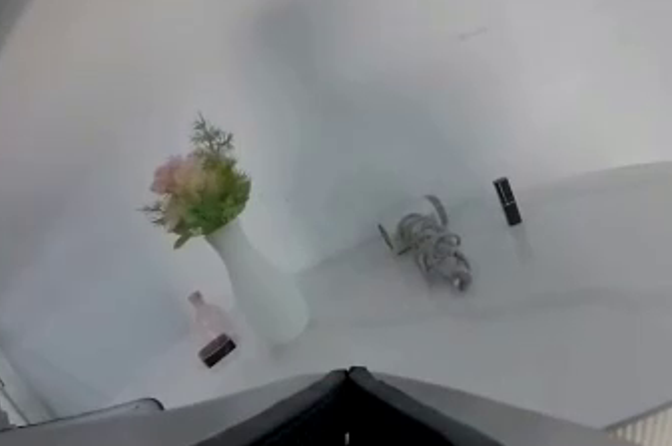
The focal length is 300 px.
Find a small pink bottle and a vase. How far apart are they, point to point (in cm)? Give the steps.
Small pink bottle: pixel (214, 325), depth ≈ 58.2 cm
Vase: pixel (270, 303), depth ≈ 41.7 cm
Difference in the image plane ≈ 19.6 cm
Depth difference = 58.2 - 41.7 = 16.5 cm
Straight-line distance = √(difference in the image plane² + depth difference²) = √(19.6² + 16.5²) = 25.6 cm
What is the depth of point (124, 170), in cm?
73.2
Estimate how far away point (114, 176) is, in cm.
74.2
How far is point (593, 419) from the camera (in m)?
0.14
